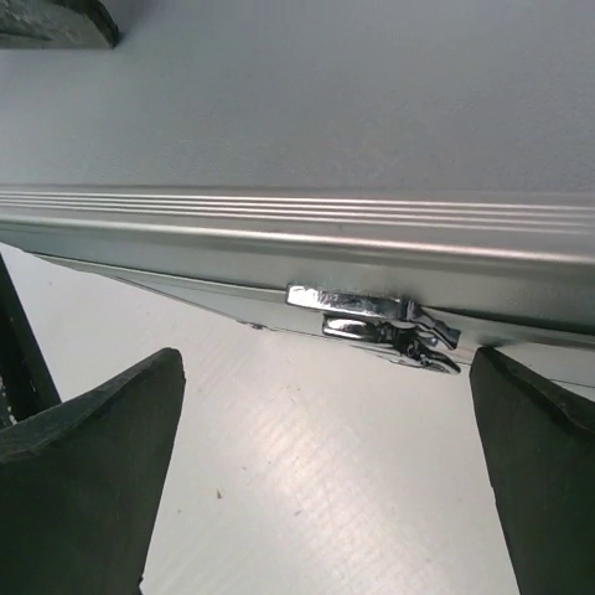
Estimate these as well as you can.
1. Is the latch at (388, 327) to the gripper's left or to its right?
right
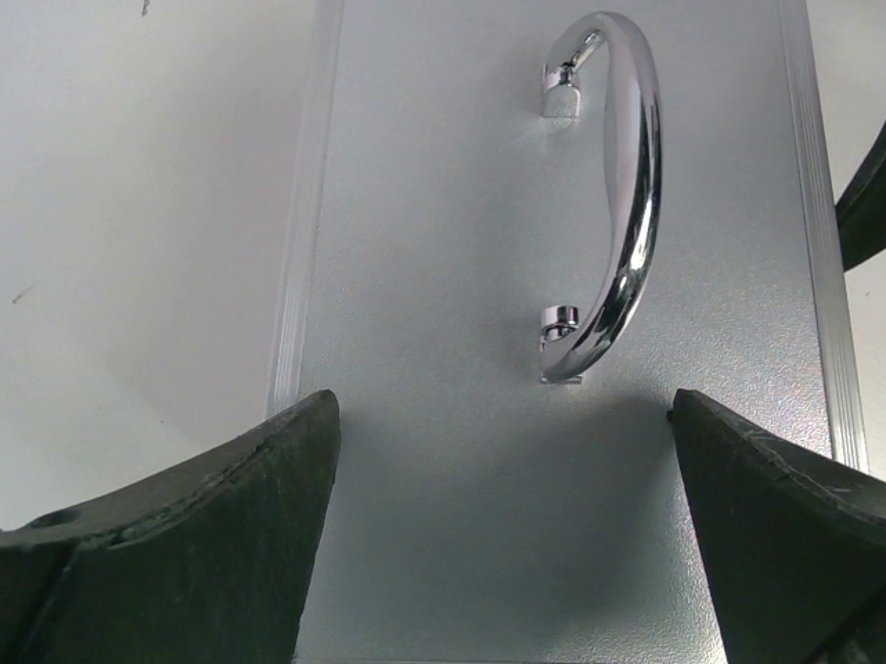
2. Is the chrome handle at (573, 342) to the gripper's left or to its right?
right
